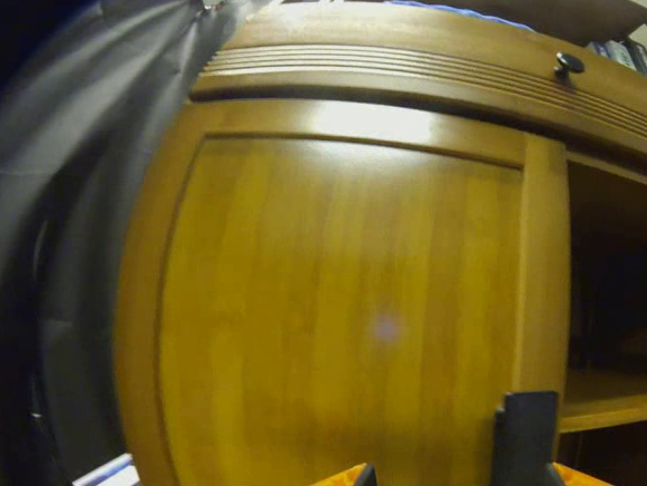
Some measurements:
How long would a straight line from the wooden shoe cabinet at column 464, row 77 to the dark upright handle at column 520, row 478 be?
290mm
How far is the point at column 281, row 386 located from the point at column 184, row 316?
69mm
What's the z-distance of the wooden shoe cabinet at column 464, row 77 from the camera?
215mm
which is nearer, the dark upright handle at column 520, row 478 or the dark knob at column 569, row 66
The dark upright handle
what is distance of the point at column 568, row 300 to the camera
170mm
how far away is the point at column 184, row 316 from the camera in this shot
185mm
i need the depth for the point at column 183, row 362
179mm
